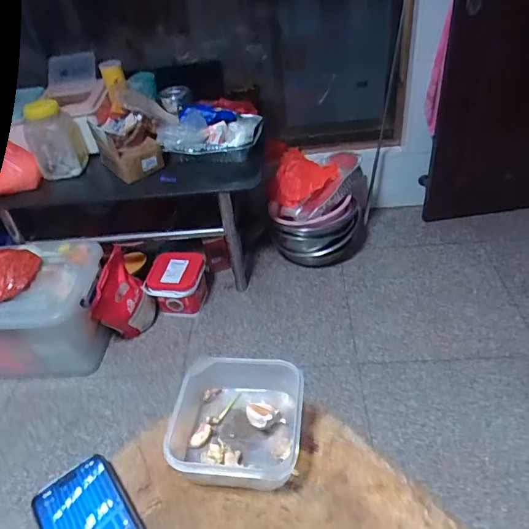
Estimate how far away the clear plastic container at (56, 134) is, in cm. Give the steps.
Opposite edges: (38, 99), (70, 178)
Actual size ≈ 29.3 cm
Size in the image = sqrt((70 - 38)^2 + (178 - 99)^2) = 85 px
Focal length ≈ 450 px
Depth = focal length * actual size / size in the image = 450 * 29.3 / 85 = 155.1 cm
